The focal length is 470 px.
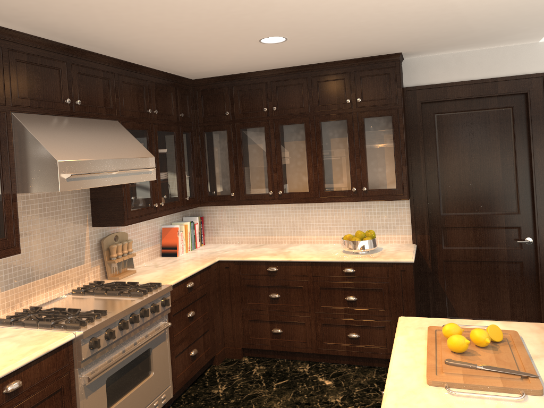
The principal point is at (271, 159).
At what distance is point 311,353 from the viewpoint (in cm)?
399

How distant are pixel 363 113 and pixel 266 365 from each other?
2326mm

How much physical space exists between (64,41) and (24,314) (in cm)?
169

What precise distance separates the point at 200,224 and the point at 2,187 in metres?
2.48

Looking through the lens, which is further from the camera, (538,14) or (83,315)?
(538,14)

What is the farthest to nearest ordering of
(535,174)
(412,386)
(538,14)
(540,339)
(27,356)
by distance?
(535,174) → (538,14) → (27,356) → (540,339) → (412,386)

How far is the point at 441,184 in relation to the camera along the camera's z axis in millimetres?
4274

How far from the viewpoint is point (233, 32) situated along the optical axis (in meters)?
2.99

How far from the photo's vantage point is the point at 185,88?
14.7 feet

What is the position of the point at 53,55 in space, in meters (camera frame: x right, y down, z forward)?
(-1.36, -0.65, 2.93)

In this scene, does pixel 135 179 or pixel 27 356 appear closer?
pixel 27 356

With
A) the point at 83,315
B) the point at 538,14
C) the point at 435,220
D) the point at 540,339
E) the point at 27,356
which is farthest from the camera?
the point at 435,220

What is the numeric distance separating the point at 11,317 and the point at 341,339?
247cm

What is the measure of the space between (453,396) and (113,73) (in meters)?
2.97

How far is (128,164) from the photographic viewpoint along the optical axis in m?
3.09

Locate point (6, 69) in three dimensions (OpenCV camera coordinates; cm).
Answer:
(-147, -50, 259)

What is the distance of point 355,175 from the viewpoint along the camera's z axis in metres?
4.13

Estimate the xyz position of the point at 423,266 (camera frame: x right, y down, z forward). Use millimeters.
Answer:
(1373, 971, 4245)

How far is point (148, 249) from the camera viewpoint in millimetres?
4268

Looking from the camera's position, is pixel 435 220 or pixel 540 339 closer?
pixel 540 339

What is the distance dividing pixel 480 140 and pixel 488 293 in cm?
136

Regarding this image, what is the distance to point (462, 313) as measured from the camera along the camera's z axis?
167 inches

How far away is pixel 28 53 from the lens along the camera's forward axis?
2.75m
